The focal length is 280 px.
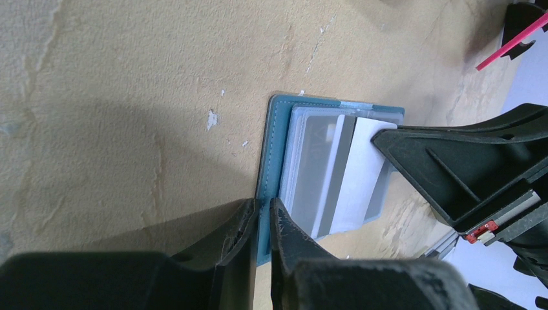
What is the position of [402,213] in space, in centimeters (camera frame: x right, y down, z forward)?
(15.7, 7.0, 34.8)

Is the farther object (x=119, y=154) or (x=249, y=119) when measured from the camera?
(x=249, y=119)

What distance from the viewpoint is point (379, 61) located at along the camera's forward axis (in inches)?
7.75

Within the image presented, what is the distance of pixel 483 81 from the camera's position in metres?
0.411

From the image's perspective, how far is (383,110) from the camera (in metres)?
0.222

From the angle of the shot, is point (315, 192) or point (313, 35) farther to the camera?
point (315, 192)

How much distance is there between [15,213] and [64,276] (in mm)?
77

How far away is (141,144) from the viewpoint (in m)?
0.103

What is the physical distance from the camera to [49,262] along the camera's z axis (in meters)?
0.032

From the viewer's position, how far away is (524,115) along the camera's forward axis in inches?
7.52

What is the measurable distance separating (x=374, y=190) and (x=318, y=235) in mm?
71

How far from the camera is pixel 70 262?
3.2cm

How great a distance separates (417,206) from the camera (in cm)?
38.3

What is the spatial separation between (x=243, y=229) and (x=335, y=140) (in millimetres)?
97

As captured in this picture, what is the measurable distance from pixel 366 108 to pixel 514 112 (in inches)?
4.23

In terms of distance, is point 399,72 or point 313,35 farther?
point 399,72

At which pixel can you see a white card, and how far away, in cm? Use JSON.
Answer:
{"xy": [362, 168], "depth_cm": 20.7}

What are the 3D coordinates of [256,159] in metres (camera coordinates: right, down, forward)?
(-0.011, 0.001, 0.145)
